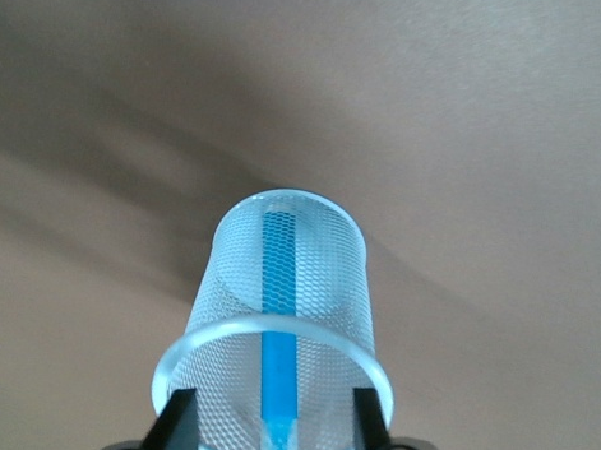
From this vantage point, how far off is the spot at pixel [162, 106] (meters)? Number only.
0.224

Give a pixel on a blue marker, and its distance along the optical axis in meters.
[276, 360], 0.208 m

